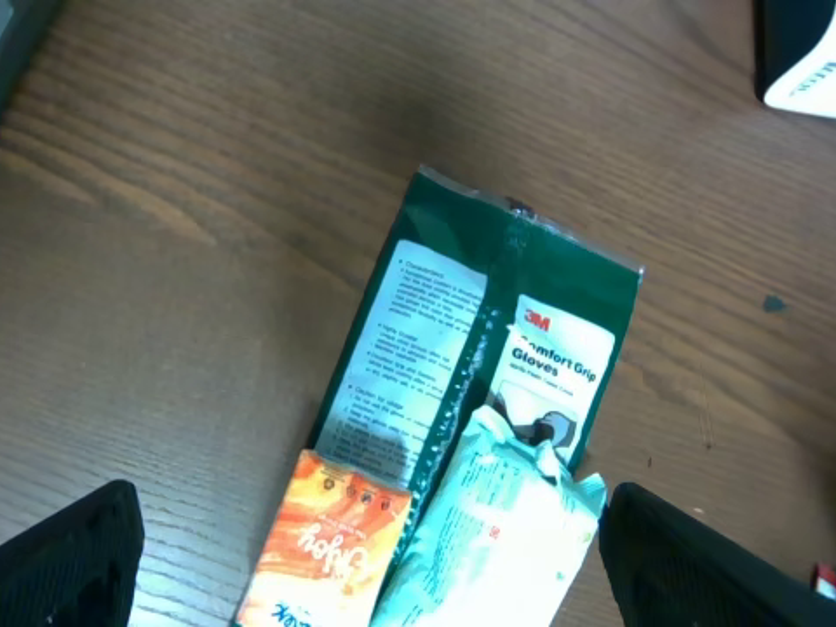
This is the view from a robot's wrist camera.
To put a marker next to the orange tissue packet seen at (x=326, y=554) on the side nearest the pale green wipes packet seen at (x=505, y=533), should it go on the right or left of the orange tissue packet seen at (x=326, y=554) in the photo?
=> Right
Pushing the orange tissue packet seen at (x=326, y=554) in a straight line until it touches the pale green wipes packet seen at (x=505, y=533): which way does the orange tissue packet seen at (x=326, y=554) travel in the camera's view, left or right?
=> Right
